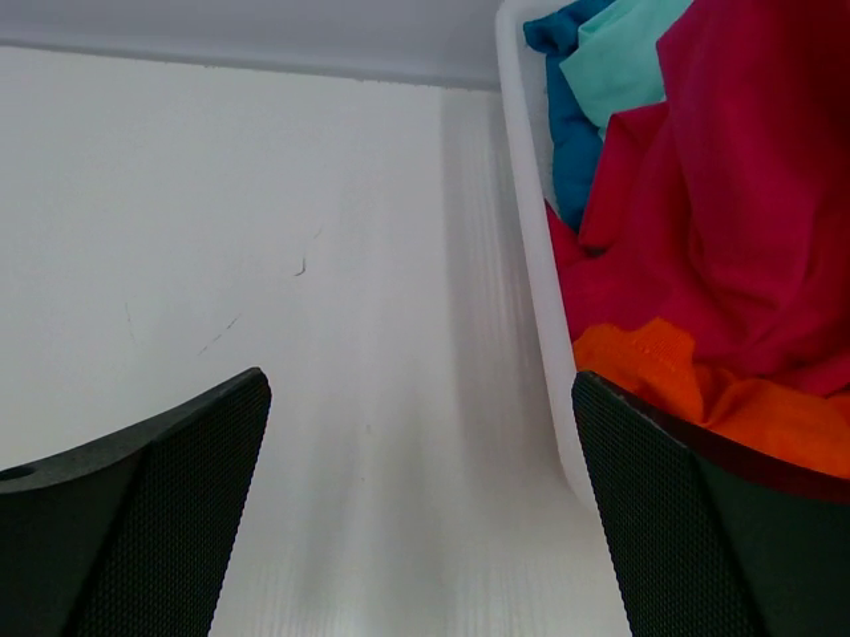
Operator: Does moving the teal t-shirt at (612,72) to the image centre require decreasing its x-coordinate?
Robot: yes
Operator: Is less or more of the teal t-shirt at (612,72) found on the photo's right half than on its left half?
Robot: more
